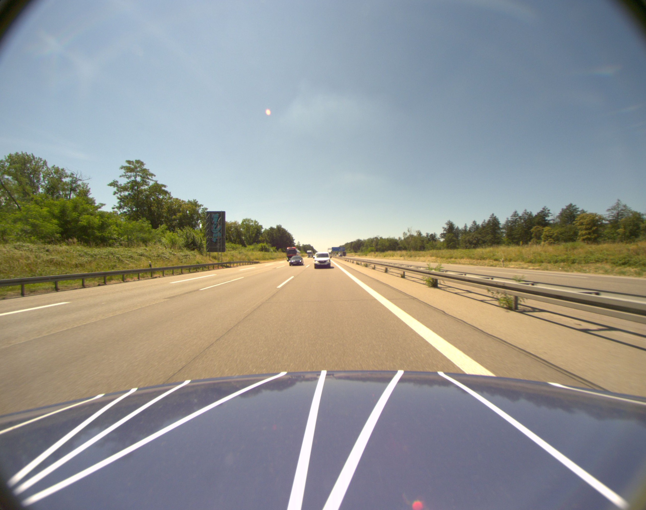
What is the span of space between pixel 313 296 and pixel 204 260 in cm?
2640

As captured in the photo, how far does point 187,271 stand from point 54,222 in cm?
1026

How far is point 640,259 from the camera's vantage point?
19231 millimetres

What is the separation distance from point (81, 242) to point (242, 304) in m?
23.1

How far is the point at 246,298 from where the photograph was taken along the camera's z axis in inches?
356

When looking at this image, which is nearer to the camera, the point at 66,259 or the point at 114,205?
the point at 66,259

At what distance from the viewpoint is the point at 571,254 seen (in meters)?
24.9

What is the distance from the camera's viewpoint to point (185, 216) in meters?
59.2

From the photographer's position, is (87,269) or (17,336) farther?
(87,269)

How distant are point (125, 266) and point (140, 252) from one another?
4452mm

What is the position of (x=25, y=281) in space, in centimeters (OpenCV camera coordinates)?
(-1417, 115, 1077)

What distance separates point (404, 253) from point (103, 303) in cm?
7357

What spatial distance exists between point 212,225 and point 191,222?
1159 inches

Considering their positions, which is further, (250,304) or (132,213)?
(132,213)

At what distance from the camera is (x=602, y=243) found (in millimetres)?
22897

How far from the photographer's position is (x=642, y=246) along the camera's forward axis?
20.1 meters

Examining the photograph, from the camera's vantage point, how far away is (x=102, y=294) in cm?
1119

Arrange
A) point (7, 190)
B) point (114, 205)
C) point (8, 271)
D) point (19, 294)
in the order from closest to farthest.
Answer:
point (19, 294), point (8, 271), point (7, 190), point (114, 205)

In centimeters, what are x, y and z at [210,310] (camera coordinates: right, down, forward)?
(-355, 166, 709)

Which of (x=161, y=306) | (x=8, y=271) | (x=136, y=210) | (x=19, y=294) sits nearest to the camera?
(x=161, y=306)

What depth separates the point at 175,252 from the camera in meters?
28.4

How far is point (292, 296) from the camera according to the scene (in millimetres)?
9130

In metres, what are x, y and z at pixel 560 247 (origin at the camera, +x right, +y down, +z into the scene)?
(28.18, -1.19, 27.04)
